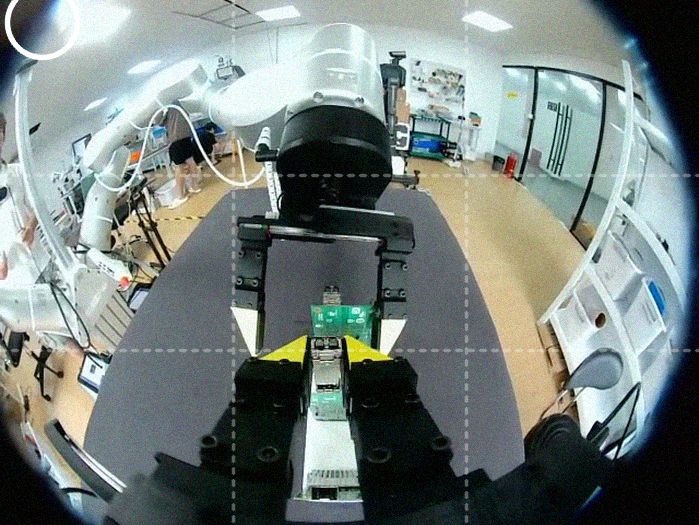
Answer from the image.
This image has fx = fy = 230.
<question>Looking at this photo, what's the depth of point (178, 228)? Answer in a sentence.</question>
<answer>The distance between the lens and point (178, 228) is 1.99 m.</answer>
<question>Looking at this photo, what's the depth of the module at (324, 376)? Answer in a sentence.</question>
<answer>The camera's distance to the module at (324, 376) comes out to 0.12 m.</answer>
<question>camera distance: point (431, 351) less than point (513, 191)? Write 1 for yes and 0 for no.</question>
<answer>1</answer>
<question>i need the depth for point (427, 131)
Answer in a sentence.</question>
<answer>The z-distance from the camera to point (427, 131) is 3.41 m.</answer>
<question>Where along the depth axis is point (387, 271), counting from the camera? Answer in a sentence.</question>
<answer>Seen from the camera, point (387, 271) lies at a depth of 0.16 m.</answer>
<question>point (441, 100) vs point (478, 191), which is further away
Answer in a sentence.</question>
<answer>Of point (441, 100) and point (478, 191), the more distant from the viewpoint is point (441, 100).</answer>
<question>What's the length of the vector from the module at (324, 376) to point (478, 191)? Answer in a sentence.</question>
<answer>A straight line from the module at (324, 376) to point (478, 191) would be 3.09 m long.</answer>
